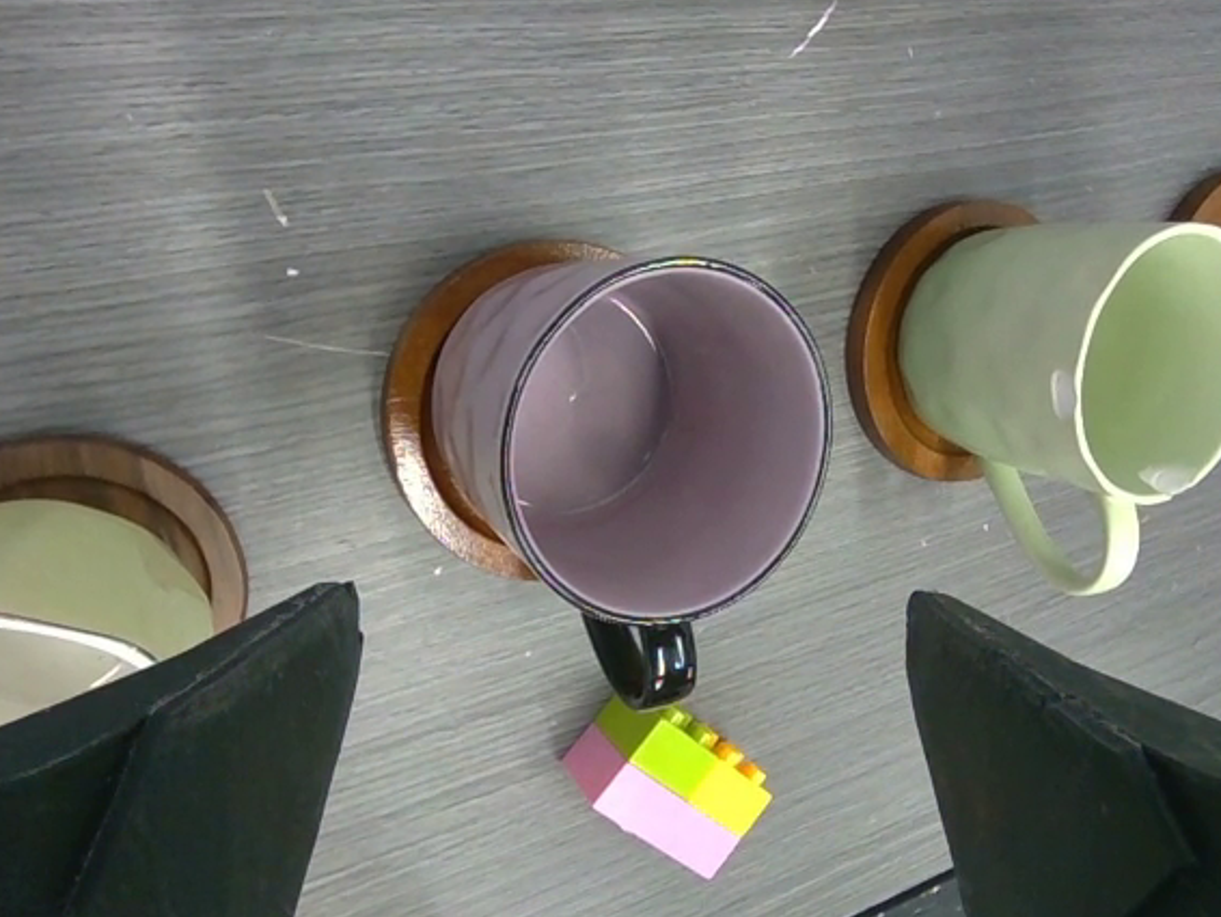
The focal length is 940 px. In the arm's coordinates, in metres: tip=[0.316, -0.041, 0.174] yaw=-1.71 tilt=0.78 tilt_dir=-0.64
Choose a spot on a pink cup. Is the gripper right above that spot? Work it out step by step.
Pink cup: pixel (628, 393)
Where the gripper would land: (501, 511)
Error right in the picture ≈ 0.066 m
Error up in the picture ≈ 0.016 m
Picture right, in the arm's axes = (cos(yaw), sin(yaw)) = (cos(-1.71), sin(-1.71)) = (-0.139, -0.990)
Picture up, in the arm's axes = (-sin(yaw), cos(yaw)) = (0.990, -0.139)
Move = error right · picture right + error up · picture up = 0.066 · (-0.139, -0.990) + 0.016 · (0.990, -0.139) = (0.007, -0.068) m
Target = tip + move = (0.316, -0.041) + (0.007, -0.068) = (0.323, -0.109) m
Distance to move = √(0.007² + (-0.068)²) = 0.068 m
Lined up (within 0.02 m)? 0.068 ≥ 0.02, so no
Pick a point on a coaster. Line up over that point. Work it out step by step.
Coaster: pixel (902, 436)
Where the gripper would land: (501, 511)
Error right in the picture ≈ 0.184 m
Error up in the picture ≈ -0.006 m (measured in the arm's xy plane; from this camera angle, the point appears above the landing spot)
Picture right, in the arm's axes = (cos(yaw), sin(yaw)) = (cos(-1.71), sin(-1.71)) = (-0.139, -0.990)
Picture up, in the arm's axes = (-sin(yaw), cos(yaw)) = (0.990, -0.139)
Move = error right · picture right + error up · picture up = 0.184 · (-0.139, -0.990) + (-0.006) · (0.990, -0.139) = (-0.032, -0.181) m
Target = tip + move = (0.316, -0.041) + (-0.032, -0.181) = (0.284, -0.222) m
Distance to move = √((-0.032)² + (-0.181)²) = 0.184 m
Lined up to begin with (within 0.02 m)? 0.184 ≥ 0.02, so no
